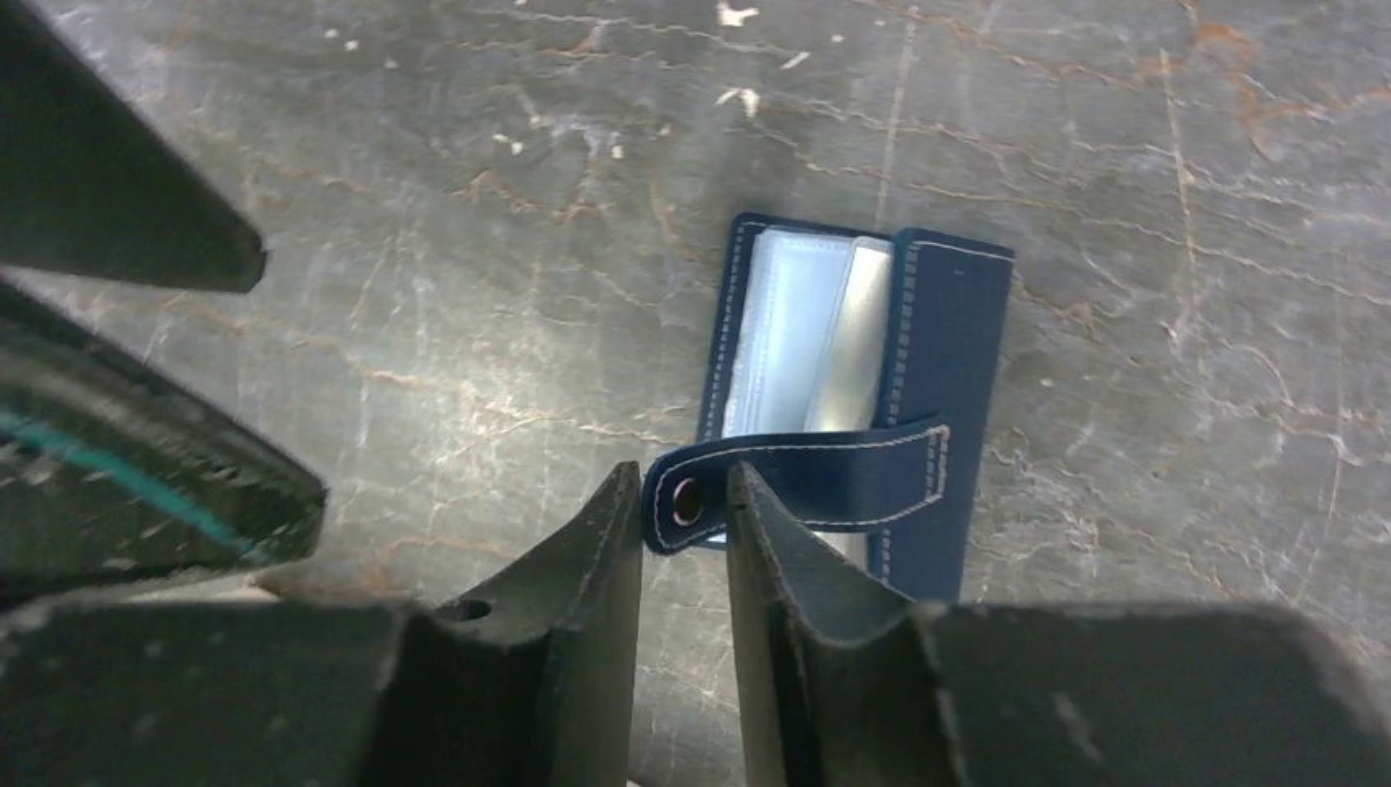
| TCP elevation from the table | 7.4 centimetres |
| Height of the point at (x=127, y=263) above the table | 9.7 centimetres |
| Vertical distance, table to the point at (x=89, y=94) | 10.9 centimetres |
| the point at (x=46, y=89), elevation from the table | 11.3 centimetres |
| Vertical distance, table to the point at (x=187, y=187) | 9.6 centimetres |
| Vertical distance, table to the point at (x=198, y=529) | 14.4 centimetres |
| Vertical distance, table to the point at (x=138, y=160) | 10.2 centimetres |
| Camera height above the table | 22.0 centimetres |
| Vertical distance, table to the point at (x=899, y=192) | 0.0 centimetres |
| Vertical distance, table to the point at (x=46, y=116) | 11.2 centimetres |
